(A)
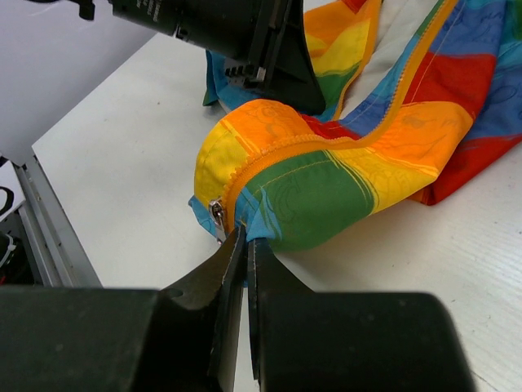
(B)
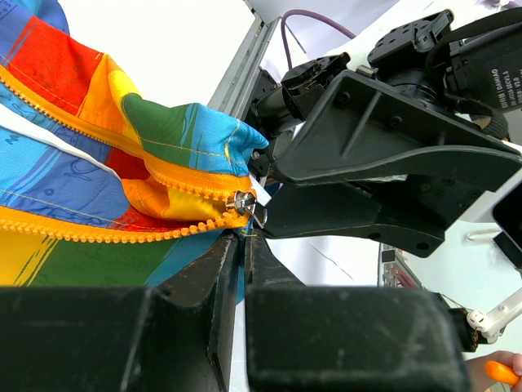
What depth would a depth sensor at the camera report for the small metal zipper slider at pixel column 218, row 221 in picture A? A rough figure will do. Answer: 0.15 metres
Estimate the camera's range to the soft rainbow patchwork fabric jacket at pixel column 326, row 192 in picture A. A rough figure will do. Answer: 0.14 metres
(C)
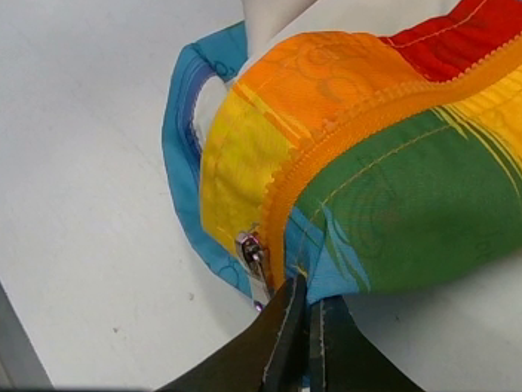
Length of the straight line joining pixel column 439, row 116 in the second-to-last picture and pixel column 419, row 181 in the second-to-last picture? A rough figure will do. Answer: 0.05 metres
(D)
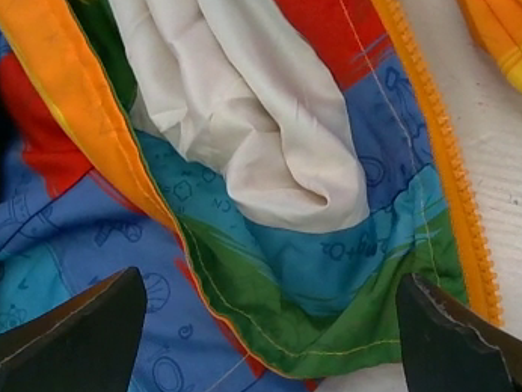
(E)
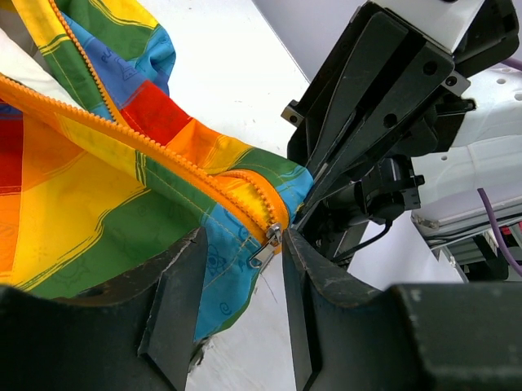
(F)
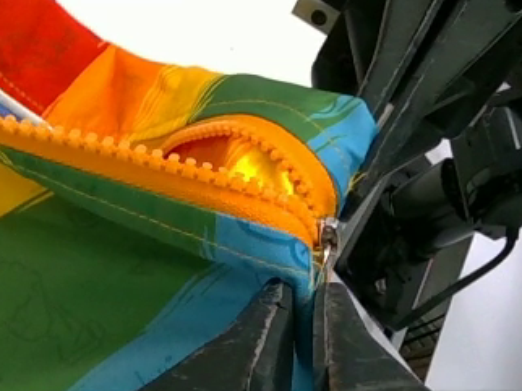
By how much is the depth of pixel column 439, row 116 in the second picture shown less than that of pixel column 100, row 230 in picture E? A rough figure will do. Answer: 0.07 metres
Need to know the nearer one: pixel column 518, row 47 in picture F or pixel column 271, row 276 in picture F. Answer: Pixel column 271, row 276 in picture F
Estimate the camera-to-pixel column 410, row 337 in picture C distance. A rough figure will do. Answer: 0.17 metres
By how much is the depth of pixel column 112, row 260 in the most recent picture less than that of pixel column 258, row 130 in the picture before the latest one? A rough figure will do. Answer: 0.31 metres
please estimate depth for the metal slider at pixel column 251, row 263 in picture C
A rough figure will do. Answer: 0.16 metres
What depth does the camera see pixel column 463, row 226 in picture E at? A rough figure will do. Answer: 0.70 metres
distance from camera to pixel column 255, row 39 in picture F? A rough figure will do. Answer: 0.50 metres
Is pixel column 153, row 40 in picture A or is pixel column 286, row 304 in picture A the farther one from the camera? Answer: Pixel column 153, row 40 in picture A
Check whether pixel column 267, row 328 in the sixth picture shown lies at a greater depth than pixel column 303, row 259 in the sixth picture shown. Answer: No
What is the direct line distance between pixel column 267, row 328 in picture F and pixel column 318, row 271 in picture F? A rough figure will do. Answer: 0.04 metres
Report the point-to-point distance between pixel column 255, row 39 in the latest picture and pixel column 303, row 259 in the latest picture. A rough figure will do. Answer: 0.39 metres
